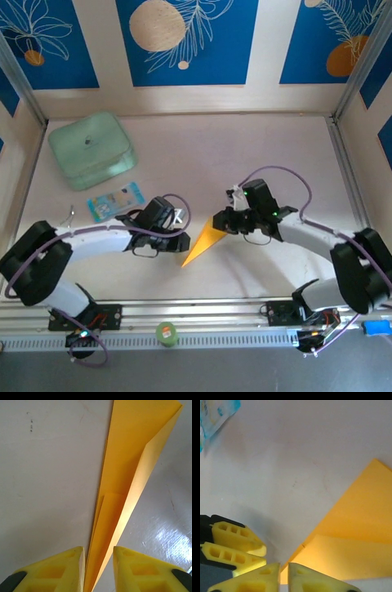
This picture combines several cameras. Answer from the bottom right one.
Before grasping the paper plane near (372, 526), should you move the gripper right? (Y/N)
Y.
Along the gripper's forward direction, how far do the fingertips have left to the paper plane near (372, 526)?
Approximately 4.3 centimeters.
